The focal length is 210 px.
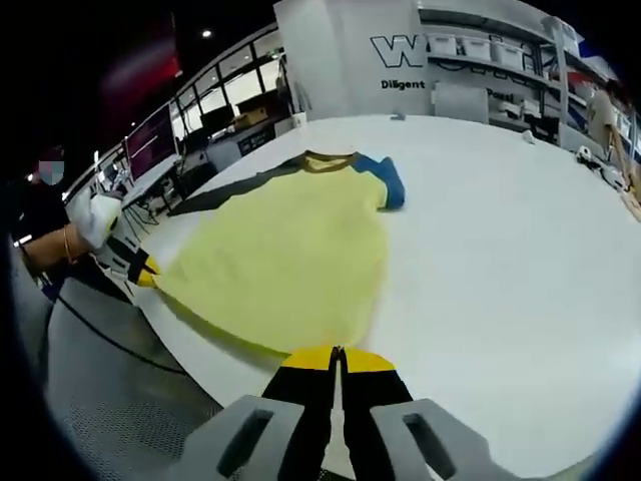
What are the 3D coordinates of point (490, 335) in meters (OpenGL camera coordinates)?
(0.163, -0.087, -0.158)

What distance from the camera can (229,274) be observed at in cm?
25.7

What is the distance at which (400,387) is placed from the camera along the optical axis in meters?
0.065

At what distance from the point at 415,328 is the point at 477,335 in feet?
0.226

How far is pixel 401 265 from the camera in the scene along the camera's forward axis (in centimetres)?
26.1

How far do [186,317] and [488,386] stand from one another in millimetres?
372

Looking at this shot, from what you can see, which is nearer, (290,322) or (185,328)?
(290,322)

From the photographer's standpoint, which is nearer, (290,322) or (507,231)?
(290,322)

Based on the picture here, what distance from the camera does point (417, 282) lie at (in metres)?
0.237

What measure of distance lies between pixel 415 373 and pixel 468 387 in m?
0.054

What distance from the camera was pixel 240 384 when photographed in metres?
0.168

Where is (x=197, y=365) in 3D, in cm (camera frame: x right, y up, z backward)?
(-15.5, -13.5, -18.7)

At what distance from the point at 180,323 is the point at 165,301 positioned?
80 millimetres

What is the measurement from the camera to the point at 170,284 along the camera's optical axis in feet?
0.893

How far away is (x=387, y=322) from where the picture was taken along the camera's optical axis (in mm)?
204

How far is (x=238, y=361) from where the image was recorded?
190 millimetres

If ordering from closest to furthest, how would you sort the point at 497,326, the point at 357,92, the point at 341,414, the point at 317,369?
the point at 317,369 → the point at 341,414 → the point at 497,326 → the point at 357,92
